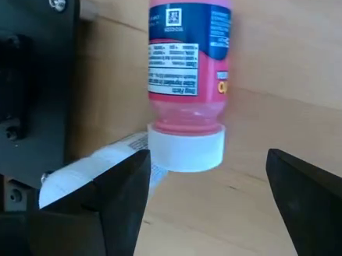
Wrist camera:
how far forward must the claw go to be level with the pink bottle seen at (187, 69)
About 1.6 centimeters.
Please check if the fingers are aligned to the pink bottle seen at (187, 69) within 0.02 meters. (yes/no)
No.
